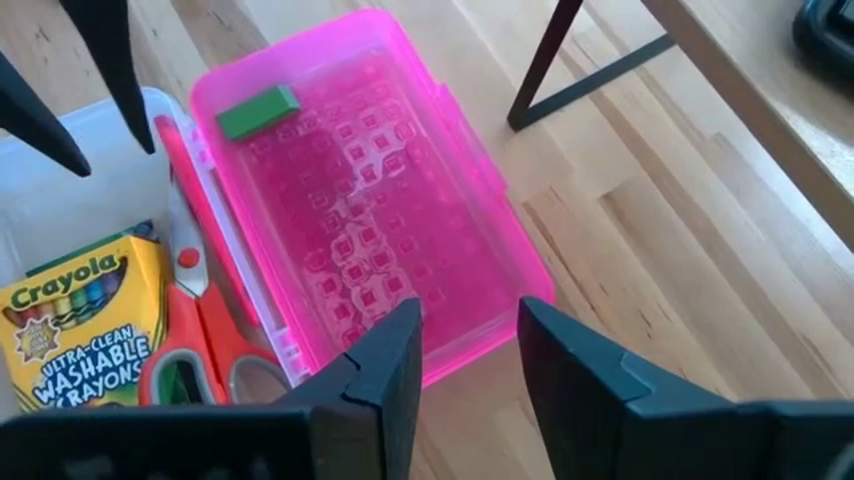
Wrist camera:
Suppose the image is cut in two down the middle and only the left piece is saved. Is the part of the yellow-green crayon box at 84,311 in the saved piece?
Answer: yes
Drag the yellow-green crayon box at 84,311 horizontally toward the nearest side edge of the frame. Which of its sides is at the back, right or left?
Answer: right
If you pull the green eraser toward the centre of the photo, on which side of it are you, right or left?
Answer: right
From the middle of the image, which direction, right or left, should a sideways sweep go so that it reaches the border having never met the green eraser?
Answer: right
